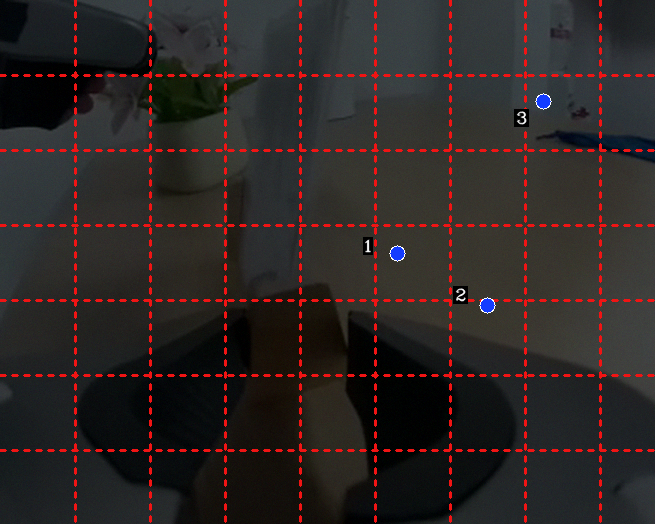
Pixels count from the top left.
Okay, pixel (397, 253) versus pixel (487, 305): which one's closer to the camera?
pixel (487, 305)
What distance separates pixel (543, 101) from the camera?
1.093 m
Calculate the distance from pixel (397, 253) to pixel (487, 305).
0.068 m
